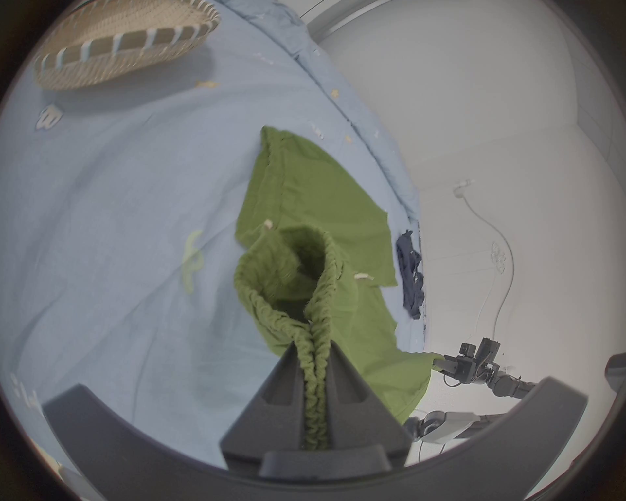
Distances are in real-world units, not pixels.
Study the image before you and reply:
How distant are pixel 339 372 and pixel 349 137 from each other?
0.615m

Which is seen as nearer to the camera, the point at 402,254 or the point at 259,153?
the point at 259,153

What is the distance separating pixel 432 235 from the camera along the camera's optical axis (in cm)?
115.1

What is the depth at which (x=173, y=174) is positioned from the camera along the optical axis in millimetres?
123

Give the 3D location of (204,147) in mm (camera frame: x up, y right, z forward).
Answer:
(112, -118, 147)

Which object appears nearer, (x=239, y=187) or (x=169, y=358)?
(x=169, y=358)

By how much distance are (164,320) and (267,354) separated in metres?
0.110

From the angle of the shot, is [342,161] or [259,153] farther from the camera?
[342,161]

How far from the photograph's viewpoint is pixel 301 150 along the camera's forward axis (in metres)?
0.251

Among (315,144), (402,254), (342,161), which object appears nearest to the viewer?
(315,144)

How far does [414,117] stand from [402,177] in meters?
1.072

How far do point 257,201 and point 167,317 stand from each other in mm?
143

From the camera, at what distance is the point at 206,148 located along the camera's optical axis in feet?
0.489

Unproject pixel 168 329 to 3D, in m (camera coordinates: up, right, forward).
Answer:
(-0.064, -0.118, 0.104)

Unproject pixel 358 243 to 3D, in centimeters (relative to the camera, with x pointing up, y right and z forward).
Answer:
(1.4, 9.3, 33.8)

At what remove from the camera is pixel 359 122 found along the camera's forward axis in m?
0.536

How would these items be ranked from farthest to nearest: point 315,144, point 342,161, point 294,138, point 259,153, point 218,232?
point 342,161, point 315,144, point 294,138, point 259,153, point 218,232

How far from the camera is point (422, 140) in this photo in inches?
53.75

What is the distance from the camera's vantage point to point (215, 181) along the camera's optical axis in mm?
156

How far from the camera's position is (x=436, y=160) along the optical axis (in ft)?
4.726

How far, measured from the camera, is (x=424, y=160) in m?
1.548

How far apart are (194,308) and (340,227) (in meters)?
0.238

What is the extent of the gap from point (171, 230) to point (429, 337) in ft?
4.286
